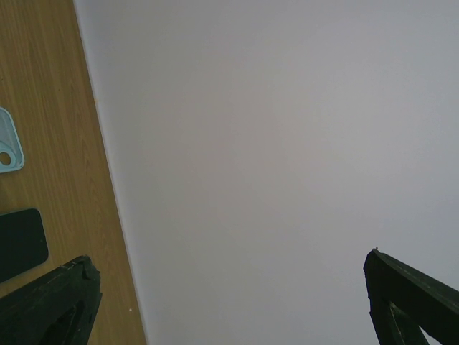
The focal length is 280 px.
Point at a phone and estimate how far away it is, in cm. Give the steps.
Location: (23, 238)
Endpoints: (24, 210), (24, 271)
Apparent size = 271 - 210 = 61 px
Physical size ≈ 7.0 cm
Depth = focal length * physical size / apparent size = 280 * 7.0 / 61 = 32.1 cm
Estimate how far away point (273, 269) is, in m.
0.55
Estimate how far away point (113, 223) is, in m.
0.53
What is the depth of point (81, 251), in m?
0.43
